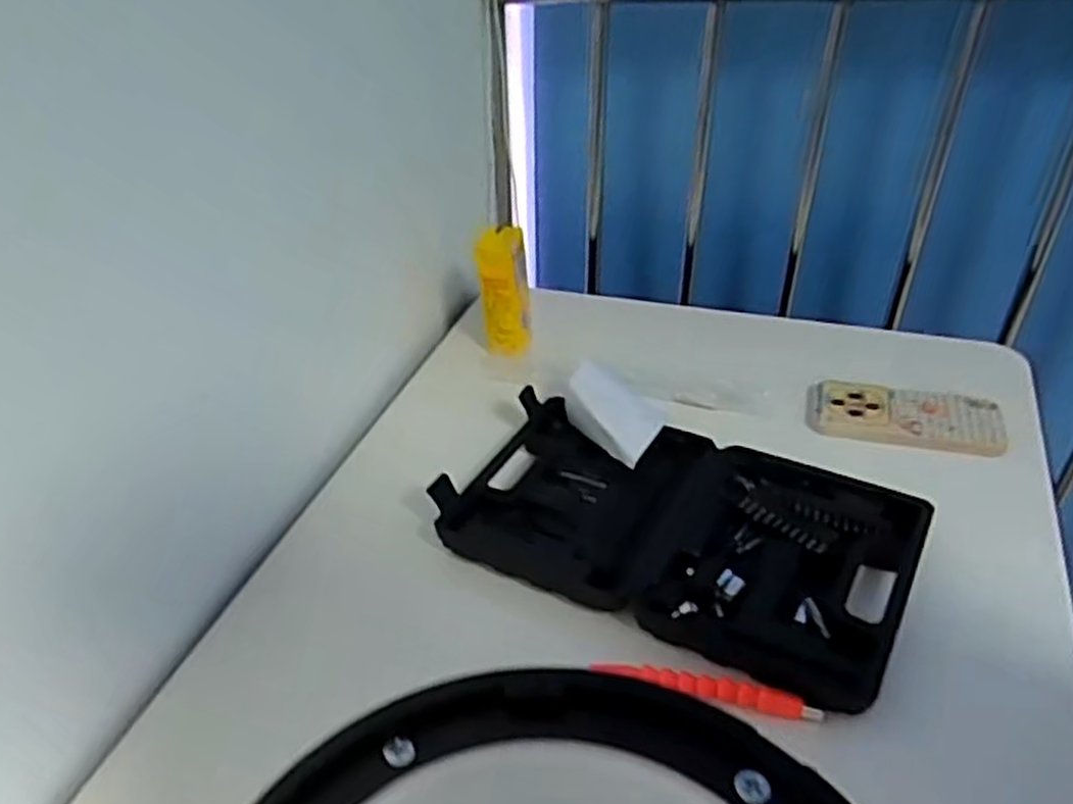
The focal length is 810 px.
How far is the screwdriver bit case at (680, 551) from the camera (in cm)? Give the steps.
Edge pixels: (428, 484), (900, 626)
Actual size across the view ≈ 39.4 cm
Size in pixels = √((900 − 428)² + (626 − 484)²) = 493 px
Distance = focal length × actual size ÷ size in pixels = 810 × 39.4 ÷ 493 = 64.7 cm
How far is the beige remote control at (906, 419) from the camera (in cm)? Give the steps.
Edge pixels: (805, 404), (1006, 429)
Actual size across the view ≈ 18.6 cm
Size in pixels = √((1006 − 805)² + (429 − 404)²) = 203 px
Distance = focal length × actual size ÷ size in pixels = 810 × 18.6 ÷ 203 = 74.2 cm
